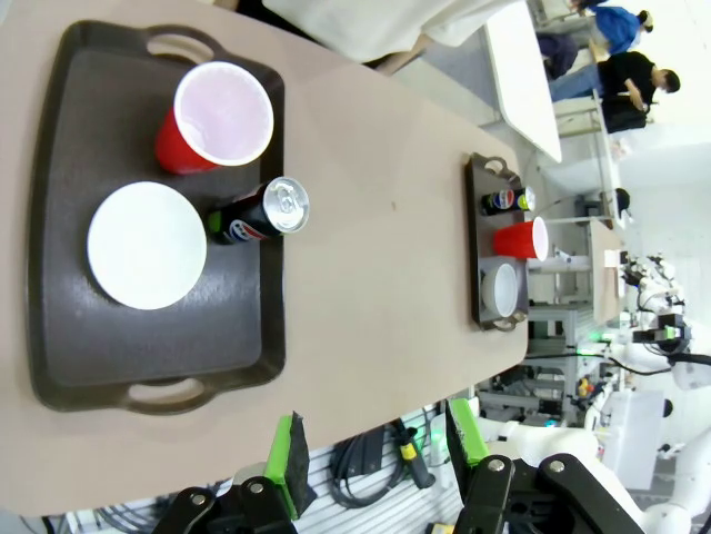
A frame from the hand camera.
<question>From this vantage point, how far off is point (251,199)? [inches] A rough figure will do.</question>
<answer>approximately 16 inches</answer>
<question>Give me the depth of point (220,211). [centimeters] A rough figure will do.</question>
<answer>approximately 43 centimeters</answer>
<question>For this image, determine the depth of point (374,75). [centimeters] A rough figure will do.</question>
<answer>approximately 69 centimeters</answer>
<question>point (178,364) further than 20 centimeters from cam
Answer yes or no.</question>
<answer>yes</answer>
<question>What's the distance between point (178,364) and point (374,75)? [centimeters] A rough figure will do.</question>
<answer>approximately 60 centimeters</answer>
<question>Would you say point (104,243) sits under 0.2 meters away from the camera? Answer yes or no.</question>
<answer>no</answer>
